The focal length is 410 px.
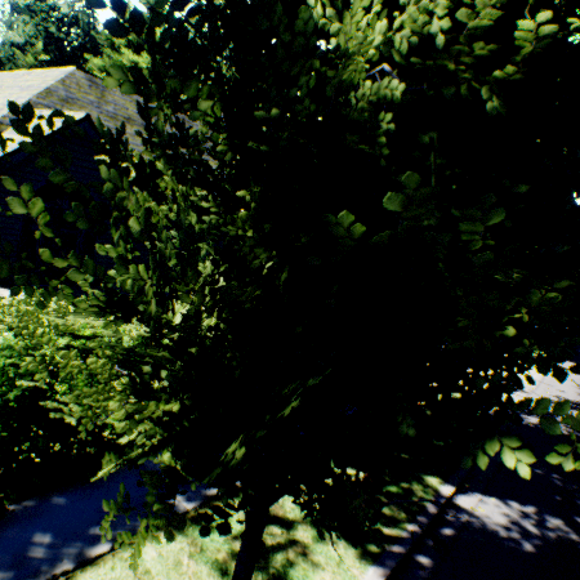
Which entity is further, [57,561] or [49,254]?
[57,561]

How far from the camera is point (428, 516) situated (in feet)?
20.5

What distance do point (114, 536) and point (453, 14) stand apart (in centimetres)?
533

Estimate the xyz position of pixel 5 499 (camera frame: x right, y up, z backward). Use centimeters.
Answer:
(-301, -221, -412)

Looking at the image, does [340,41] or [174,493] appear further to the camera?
[174,493]

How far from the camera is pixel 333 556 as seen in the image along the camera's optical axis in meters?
4.97

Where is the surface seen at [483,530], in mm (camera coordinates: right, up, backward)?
(2950, -3705, -6489)

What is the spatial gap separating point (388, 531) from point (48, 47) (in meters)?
70.5

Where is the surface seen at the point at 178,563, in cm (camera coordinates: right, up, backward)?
(-120, -291, -426)

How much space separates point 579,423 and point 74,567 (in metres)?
4.59

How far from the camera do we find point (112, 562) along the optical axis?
4.05 meters

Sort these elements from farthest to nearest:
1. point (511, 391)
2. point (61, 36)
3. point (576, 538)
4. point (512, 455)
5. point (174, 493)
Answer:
point (61, 36) → point (576, 538) → point (174, 493) → point (511, 391) → point (512, 455)

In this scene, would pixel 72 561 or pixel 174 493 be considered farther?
pixel 72 561

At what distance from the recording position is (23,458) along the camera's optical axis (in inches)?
161

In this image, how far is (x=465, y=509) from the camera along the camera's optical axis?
6.90 m

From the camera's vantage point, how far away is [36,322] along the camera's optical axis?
110 inches

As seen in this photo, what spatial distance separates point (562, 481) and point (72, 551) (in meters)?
9.26

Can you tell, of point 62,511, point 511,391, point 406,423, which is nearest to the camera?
point 511,391

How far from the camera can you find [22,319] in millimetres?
2839

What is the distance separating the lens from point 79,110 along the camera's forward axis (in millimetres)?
15638

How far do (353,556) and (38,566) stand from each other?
3.50 meters

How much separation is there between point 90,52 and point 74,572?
7741cm

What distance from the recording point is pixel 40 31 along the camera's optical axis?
51692 mm
